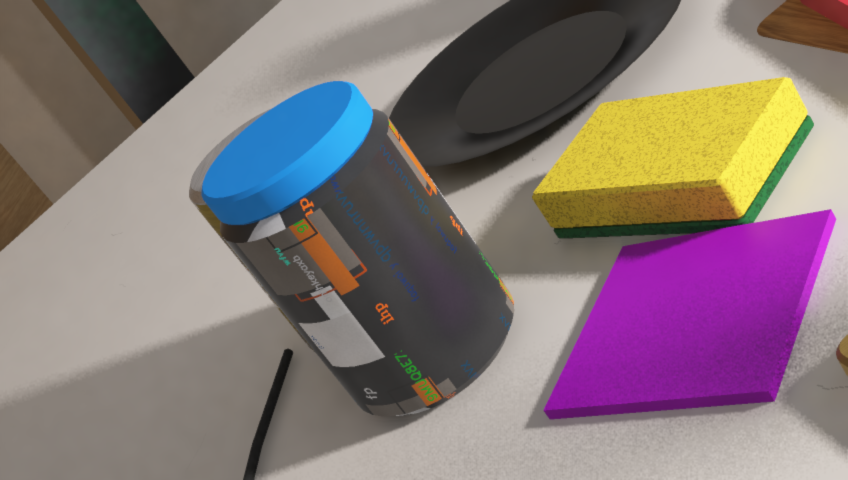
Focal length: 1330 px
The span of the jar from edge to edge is 0.084 meters.
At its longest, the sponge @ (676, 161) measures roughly 0.120 meters.
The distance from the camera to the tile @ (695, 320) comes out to 0.520 meters.
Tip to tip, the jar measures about 0.149 meters.
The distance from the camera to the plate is 0.808 meters.
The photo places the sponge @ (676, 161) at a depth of 0.575 meters.
